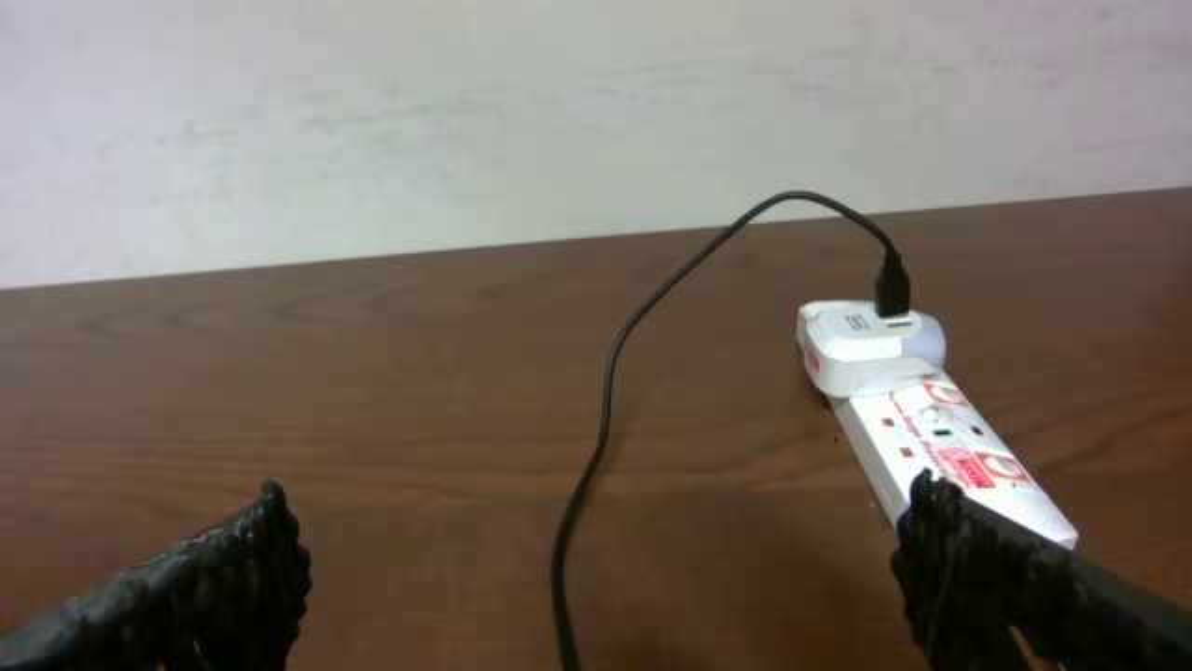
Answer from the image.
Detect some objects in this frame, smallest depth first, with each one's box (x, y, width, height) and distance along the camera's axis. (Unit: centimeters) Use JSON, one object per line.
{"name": "white power strip", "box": [829, 373, 249, 177], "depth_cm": 30.5}
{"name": "black usb cable", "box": [549, 190, 362, 481], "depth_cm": 32.1}

